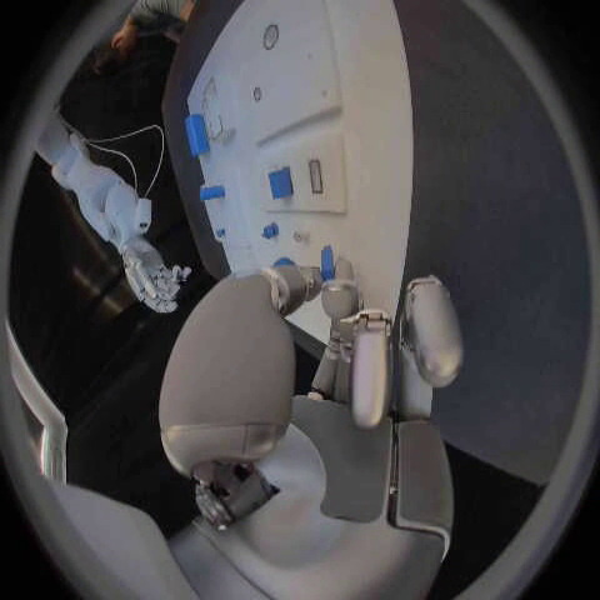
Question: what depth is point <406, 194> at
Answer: ~0.098 meters

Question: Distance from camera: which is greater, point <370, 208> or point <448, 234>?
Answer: point <370, 208>

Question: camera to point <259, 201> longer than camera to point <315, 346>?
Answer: no

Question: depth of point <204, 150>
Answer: ~0.224 meters

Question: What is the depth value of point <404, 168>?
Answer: ~0.091 meters

